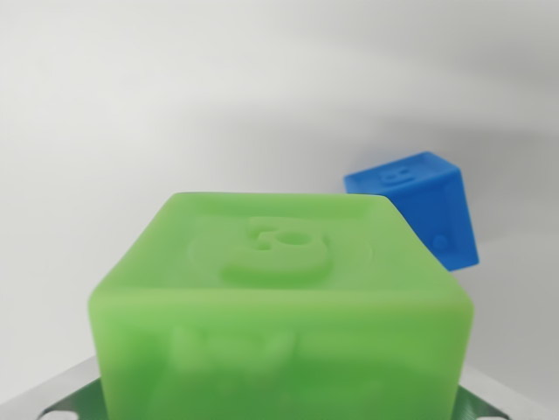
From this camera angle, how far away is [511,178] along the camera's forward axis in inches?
10.87

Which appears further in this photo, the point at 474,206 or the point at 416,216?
the point at 474,206

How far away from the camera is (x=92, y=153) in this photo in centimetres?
27.2

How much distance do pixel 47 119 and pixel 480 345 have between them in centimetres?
31.7

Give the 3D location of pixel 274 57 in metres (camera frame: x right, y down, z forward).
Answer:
(-0.007, -0.089, 0.257)

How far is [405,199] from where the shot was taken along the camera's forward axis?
229 millimetres

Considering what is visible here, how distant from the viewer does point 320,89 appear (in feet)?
0.86

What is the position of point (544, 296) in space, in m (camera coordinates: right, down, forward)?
(0.173, 0.057, 0.298)

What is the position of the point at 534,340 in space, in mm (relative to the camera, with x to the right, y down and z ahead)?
(172, 89, 307)

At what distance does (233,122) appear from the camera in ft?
0.88

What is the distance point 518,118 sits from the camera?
0.27m

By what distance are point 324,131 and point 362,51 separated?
0.165ft

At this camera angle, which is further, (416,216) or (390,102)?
(390,102)

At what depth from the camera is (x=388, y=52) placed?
25.6cm

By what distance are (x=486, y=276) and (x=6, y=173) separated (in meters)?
0.31

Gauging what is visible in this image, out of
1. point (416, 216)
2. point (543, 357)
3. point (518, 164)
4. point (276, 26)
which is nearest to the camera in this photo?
point (416, 216)

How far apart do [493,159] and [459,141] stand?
0.079ft

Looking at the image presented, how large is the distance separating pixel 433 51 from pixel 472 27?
2.4 cm

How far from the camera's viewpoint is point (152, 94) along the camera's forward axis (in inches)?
10.35

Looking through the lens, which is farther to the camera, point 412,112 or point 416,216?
point 412,112

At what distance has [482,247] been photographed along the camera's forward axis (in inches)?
11.37

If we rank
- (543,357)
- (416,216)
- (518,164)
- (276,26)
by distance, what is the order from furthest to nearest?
(543,357), (518,164), (276,26), (416,216)

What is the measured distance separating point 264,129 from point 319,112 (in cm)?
3.5
